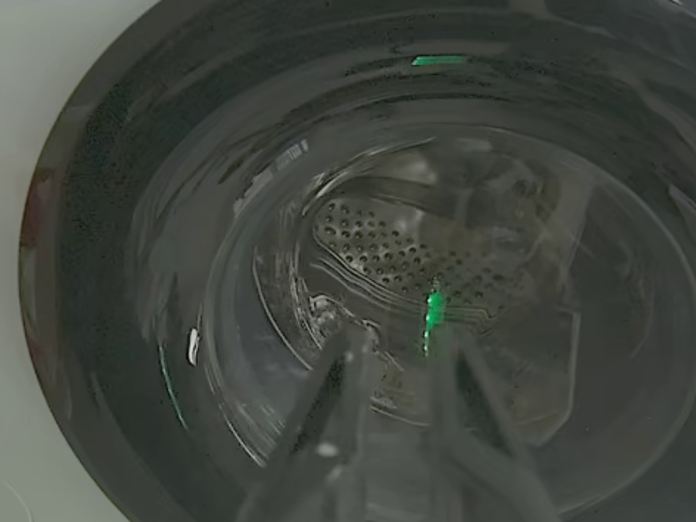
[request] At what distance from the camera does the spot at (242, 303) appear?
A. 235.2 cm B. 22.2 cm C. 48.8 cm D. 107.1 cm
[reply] C. 48.8 cm
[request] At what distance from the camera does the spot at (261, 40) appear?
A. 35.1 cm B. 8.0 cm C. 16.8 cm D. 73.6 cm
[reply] A. 35.1 cm
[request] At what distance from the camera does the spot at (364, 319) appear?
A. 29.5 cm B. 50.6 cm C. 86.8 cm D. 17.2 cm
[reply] B. 50.6 cm
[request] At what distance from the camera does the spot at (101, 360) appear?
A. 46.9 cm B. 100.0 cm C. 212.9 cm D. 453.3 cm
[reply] A. 46.9 cm
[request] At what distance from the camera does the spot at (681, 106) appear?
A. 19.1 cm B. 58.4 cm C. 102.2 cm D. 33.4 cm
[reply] D. 33.4 cm
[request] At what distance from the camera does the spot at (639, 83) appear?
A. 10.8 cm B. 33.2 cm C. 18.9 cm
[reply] B. 33.2 cm
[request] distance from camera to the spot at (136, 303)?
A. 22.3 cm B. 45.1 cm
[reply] B. 45.1 cm
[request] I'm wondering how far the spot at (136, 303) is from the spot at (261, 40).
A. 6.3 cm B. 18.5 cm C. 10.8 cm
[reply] B. 18.5 cm
